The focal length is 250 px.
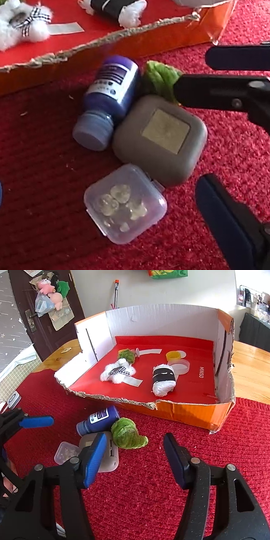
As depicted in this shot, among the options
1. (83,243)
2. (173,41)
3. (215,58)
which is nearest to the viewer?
(83,243)

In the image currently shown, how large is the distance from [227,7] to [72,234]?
201 millimetres

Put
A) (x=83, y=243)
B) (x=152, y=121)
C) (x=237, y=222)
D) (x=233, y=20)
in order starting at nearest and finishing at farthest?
(x=237, y=222)
(x=83, y=243)
(x=152, y=121)
(x=233, y=20)

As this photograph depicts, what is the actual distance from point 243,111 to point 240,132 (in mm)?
70

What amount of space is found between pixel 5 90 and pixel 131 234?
0.12m

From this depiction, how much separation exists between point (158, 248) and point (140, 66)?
0.427 feet

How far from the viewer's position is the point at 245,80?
11.1 centimetres

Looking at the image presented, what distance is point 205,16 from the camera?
170mm

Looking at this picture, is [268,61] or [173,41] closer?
[268,61]

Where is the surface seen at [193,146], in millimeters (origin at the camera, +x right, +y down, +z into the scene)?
(32, 7, 139)

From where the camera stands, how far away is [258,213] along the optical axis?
0.14 meters

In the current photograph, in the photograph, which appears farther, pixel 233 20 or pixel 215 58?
pixel 233 20

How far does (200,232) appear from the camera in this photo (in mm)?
132

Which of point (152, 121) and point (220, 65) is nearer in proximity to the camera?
point (152, 121)

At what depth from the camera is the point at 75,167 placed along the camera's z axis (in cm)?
13.8

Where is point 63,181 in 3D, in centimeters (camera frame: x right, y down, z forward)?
(-3.8, 2.6, 13.2)

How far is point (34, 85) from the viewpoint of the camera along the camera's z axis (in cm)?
15.7

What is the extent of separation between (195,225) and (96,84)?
0.10m

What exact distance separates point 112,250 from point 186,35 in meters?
0.17

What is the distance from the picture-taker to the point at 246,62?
162 millimetres

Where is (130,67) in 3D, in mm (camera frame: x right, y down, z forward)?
(-3, -41, 152)

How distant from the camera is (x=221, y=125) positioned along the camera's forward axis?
175mm

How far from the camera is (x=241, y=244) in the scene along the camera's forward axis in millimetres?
73
